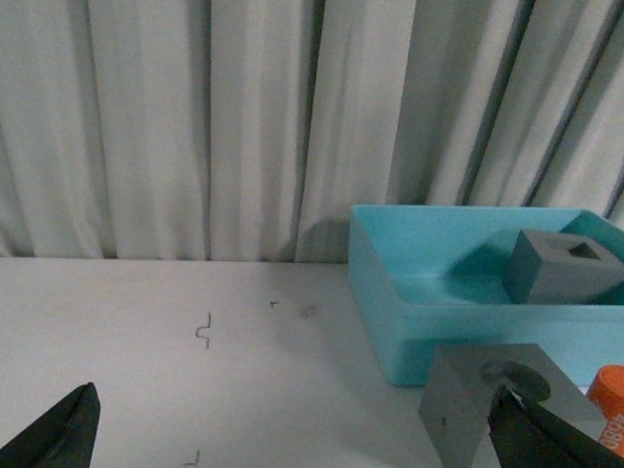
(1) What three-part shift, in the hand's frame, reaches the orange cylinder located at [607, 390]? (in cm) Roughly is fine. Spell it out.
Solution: right by twenty-seven centimetres, down by eighteen centimetres and forward by twenty centimetres
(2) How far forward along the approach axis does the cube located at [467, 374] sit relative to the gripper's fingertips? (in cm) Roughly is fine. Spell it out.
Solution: twenty-one centimetres
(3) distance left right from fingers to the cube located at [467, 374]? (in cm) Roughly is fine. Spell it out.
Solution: right by seventeen centimetres
